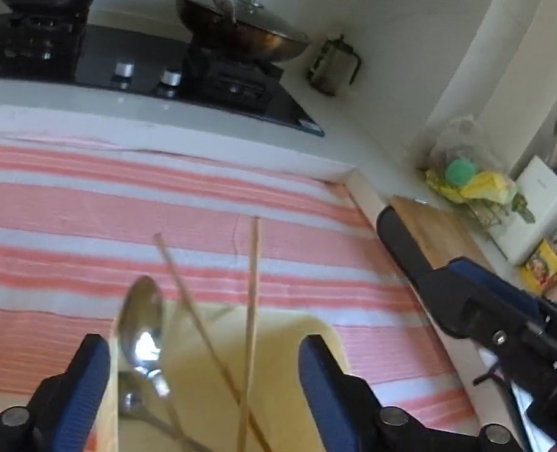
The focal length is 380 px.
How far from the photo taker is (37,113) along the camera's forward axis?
1.418ft

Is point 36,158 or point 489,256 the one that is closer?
point 36,158

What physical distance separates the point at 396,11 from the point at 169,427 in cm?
110.7

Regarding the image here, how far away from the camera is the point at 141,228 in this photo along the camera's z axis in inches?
16.94

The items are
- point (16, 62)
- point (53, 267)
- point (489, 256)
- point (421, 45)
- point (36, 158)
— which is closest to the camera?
point (53, 267)

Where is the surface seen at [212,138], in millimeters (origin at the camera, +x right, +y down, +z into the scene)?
(-101, -139, 584)

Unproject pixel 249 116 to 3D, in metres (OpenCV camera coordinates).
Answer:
(-0.049, -0.206, 0.694)

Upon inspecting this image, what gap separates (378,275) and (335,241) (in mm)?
89

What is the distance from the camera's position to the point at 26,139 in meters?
0.44

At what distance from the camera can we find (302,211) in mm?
626

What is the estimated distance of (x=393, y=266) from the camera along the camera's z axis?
2.086 ft

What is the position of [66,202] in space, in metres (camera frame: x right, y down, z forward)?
(-0.250, -0.031, 0.401)

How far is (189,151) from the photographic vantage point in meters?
0.58

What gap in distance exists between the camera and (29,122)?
433 mm

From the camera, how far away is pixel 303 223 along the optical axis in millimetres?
598

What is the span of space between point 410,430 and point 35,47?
2.512ft

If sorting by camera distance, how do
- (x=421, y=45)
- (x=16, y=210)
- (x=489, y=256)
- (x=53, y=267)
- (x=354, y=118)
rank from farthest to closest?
(x=354, y=118) > (x=421, y=45) > (x=489, y=256) > (x=16, y=210) > (x=53, y=267)

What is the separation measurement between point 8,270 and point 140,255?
0.15 metres

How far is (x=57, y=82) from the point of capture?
500mm

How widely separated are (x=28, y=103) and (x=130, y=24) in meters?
0.57

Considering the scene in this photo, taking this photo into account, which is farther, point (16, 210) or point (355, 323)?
point (355, 323)

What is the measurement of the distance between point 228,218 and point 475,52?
729 millimetres

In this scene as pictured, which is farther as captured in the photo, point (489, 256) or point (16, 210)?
point (489, 256)
